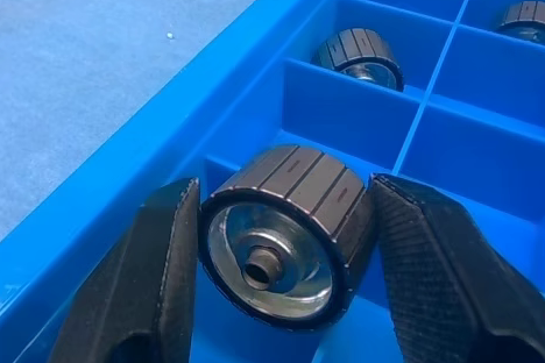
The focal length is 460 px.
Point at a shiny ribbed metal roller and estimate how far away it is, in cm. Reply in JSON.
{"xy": [288, 226], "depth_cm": 9.8}
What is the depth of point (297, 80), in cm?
16.6
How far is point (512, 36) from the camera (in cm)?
19.2
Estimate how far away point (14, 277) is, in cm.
8.4
